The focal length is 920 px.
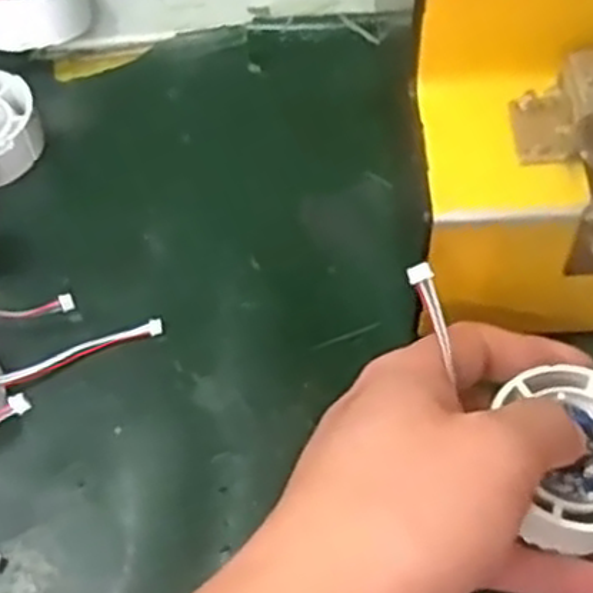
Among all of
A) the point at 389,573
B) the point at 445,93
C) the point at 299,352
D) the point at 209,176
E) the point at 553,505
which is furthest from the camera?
the point at 209,176

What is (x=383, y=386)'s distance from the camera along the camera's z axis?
0.846 feet

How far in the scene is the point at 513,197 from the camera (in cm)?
28.6

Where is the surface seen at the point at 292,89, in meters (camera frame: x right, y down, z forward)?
(-0.002, -0.095, 0.420)

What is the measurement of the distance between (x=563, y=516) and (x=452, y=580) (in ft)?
0.234

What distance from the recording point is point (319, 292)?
0.363 meters

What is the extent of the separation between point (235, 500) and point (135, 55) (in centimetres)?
24.1

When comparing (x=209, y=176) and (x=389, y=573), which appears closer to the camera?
(x=389, y=573)

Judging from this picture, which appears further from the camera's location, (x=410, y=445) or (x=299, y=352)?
(x=299, y=352)

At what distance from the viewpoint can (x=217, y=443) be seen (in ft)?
1.074

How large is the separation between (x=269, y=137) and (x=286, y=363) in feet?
0.376

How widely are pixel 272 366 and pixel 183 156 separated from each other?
11.7 cm

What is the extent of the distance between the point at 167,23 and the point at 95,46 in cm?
3.9

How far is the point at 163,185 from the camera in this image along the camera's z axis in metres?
0.401

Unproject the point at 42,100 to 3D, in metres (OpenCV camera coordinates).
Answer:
(-0.122, -0.094, 0.432)

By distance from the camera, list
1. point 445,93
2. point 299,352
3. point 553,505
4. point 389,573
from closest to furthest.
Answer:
point 389,573
point 553,505
point 445,93
point 299,352

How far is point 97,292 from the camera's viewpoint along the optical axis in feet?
1.209

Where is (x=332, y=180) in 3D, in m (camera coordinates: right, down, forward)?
(0.015, -0.049, 0.390)

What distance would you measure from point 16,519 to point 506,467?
178 mm

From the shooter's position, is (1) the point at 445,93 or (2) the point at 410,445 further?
(1) the point at 445,93

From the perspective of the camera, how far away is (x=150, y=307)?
0.362 meters

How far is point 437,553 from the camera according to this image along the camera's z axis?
21.9cm

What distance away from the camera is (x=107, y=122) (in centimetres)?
42.9
